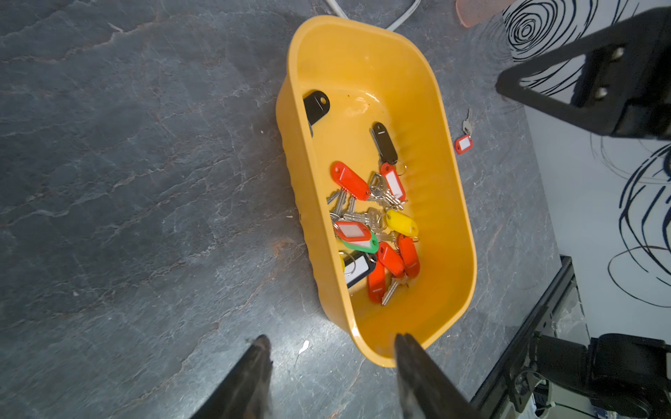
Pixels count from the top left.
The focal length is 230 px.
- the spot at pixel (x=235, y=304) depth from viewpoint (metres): 0.175
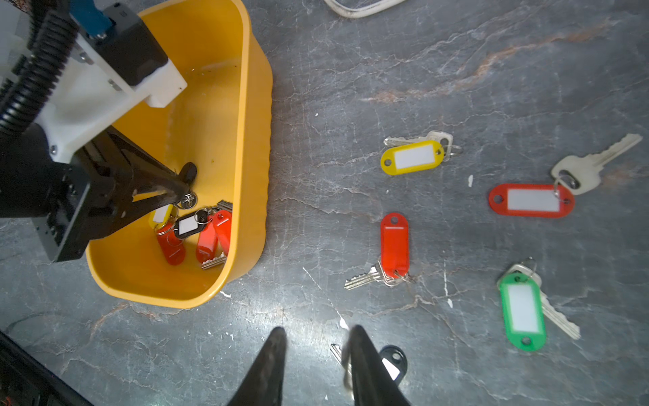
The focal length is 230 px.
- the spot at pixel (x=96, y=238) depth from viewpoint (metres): 0.156
